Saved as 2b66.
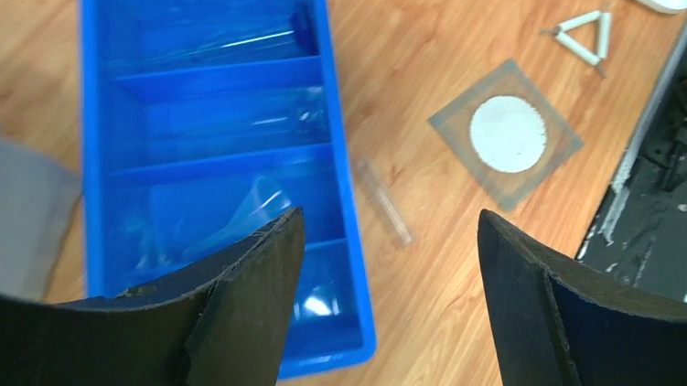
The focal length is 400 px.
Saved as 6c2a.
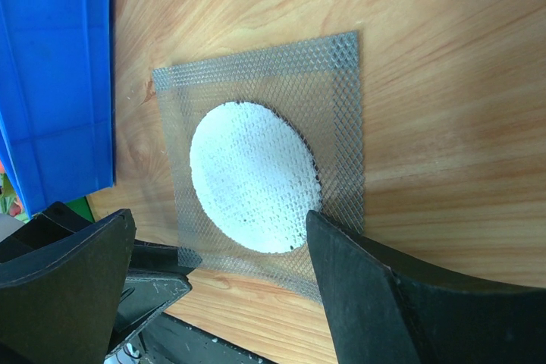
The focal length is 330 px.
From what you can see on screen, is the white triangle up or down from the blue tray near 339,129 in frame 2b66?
Up.
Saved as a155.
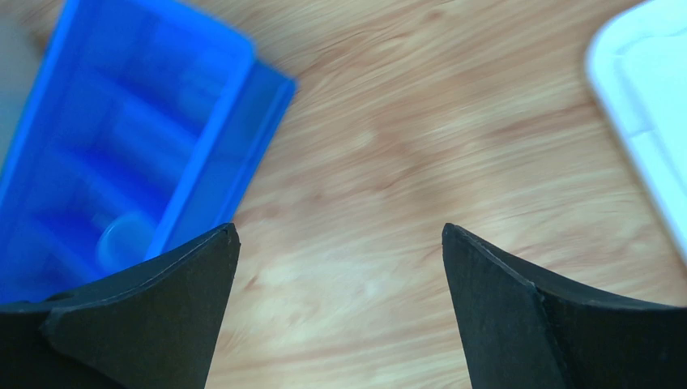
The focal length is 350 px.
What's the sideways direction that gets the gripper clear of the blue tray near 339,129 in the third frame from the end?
Right.
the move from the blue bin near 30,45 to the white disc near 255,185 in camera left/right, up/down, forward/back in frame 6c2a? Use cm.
14.1 cm to the right, 8.9 cm down and 3.5 cm back.
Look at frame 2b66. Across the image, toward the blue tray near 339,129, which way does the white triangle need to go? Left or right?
Left.
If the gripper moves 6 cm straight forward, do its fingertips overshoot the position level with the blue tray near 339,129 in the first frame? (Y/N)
N.
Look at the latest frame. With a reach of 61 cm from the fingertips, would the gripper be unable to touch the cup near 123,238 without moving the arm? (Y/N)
N.
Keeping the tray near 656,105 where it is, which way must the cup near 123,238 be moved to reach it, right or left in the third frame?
Right.
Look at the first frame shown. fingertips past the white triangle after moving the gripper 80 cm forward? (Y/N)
Y.
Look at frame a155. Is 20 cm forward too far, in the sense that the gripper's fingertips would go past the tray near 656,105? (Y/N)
Y.
